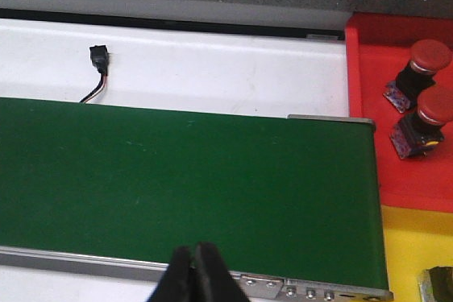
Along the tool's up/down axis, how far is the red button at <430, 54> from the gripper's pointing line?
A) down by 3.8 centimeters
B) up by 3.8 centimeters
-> B
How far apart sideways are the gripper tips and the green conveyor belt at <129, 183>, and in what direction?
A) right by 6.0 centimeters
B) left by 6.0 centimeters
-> B
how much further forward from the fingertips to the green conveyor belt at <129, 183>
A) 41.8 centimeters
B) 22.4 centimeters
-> B
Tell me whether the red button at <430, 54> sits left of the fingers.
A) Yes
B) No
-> B
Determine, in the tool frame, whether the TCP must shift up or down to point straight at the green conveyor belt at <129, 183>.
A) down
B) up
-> A
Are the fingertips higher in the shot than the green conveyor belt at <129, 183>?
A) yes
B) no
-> B
